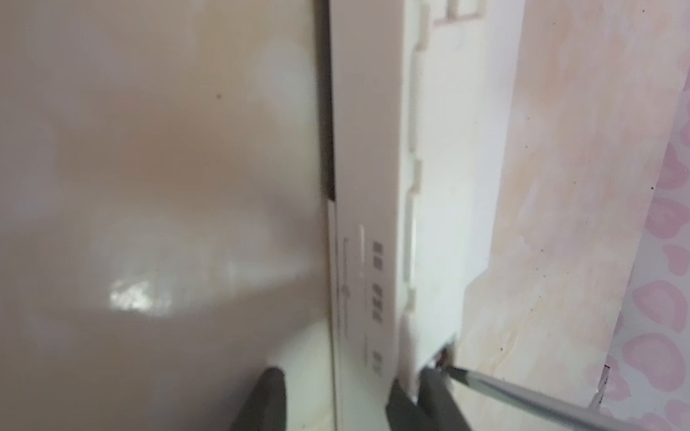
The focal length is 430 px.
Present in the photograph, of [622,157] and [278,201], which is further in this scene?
[622,157]

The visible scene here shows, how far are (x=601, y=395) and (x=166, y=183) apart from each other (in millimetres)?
751

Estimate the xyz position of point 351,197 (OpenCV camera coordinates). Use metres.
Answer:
(0.001, -0.004, 0.091)

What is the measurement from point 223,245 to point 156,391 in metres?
0.03

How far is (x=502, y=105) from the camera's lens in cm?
14.1

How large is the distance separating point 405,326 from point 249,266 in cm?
3.5

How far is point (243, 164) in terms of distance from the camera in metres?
0.08

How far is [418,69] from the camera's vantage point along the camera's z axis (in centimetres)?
7.1

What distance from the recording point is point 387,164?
0.08 m

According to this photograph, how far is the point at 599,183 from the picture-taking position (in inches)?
11.77

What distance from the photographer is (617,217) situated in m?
0.39

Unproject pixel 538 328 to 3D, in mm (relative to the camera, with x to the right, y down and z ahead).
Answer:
(120, 63, 277)

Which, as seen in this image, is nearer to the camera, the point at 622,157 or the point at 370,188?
the point at 370,188

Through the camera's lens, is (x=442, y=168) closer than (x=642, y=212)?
Yes

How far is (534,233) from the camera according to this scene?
219mm

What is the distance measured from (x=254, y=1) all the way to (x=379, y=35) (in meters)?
0.02

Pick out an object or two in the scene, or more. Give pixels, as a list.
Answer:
- screwdriver (613, 428)

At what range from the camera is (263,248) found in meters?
0.09
